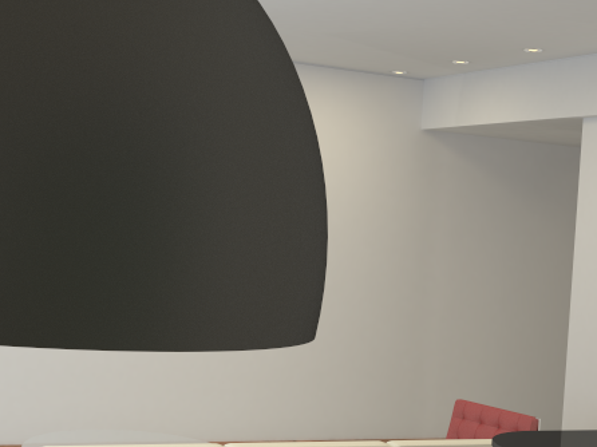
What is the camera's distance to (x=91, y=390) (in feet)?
29.3

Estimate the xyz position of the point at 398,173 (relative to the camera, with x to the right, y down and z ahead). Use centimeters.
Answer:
(84, -43, 1016)

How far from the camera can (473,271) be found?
1055 cm

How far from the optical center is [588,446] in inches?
146

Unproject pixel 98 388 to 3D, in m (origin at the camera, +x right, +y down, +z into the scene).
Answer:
(-1.53, 1.26, 8.96)

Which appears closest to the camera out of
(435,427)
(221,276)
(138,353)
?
(221,276)

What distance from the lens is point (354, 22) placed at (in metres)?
7.73

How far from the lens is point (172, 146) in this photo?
1.00 m

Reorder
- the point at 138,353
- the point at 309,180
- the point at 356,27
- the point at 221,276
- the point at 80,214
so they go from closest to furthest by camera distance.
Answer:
the point at 80,214 → the point at 221,276 → the point at 309,180 → the point at 356,27 → the point at 138,353

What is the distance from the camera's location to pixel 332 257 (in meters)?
9.88

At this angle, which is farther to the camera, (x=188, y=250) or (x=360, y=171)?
(x=360, y=171)

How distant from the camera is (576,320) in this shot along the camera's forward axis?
8523mm

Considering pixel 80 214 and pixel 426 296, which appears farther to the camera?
pixel 426 296

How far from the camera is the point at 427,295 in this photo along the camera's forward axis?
10.3 m

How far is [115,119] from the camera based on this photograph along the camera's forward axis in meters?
0.98

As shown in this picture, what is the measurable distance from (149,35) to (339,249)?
29.2 feet

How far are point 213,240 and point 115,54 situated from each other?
0.18 metres

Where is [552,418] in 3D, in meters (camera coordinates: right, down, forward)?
(2.32, 1.79, 11.01)

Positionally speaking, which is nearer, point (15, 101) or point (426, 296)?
point (15, 101)

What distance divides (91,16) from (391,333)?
9.29 metres

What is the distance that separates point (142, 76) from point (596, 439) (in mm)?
3168

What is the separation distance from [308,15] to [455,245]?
351cm

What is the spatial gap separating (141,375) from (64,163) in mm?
8306
